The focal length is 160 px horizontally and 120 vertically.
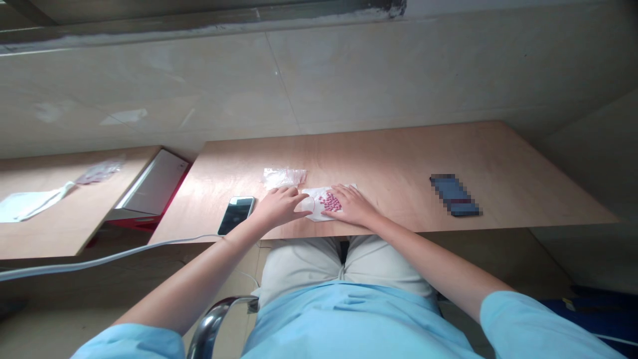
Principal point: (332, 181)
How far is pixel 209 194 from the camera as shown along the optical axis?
1.732 ft

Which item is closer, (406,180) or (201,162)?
(406,180)

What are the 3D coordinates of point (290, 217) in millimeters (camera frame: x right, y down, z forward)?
(-100, 113, 387)

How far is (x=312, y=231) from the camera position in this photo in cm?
43.7

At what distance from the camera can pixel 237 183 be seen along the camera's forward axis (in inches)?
21.28

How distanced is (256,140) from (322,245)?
1.883 feet

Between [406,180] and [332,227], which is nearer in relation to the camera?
[332,227]

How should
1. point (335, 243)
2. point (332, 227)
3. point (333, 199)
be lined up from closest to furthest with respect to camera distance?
point (332, 227), point (333, 199), point (335, 243)

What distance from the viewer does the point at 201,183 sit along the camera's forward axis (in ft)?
1.815

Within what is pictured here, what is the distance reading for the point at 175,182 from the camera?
731mm

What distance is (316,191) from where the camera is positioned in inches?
19.78

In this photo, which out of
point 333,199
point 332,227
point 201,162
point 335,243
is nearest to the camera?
point 332,227

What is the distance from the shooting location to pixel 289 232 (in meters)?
0.440

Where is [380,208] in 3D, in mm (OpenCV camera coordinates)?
(137, 102, 461)

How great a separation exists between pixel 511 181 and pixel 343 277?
595mm

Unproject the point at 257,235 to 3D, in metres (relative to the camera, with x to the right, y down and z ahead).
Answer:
(-0.148, 0.138, 0.317)

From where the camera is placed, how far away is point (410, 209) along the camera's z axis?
45.4 cm

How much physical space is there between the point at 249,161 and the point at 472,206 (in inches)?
28.19

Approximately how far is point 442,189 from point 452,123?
0.396 meters

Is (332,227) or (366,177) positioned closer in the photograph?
(332,227)

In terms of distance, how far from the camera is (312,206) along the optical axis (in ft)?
1.483

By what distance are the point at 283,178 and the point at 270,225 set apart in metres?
0.228

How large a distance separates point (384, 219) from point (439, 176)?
0.928 ft
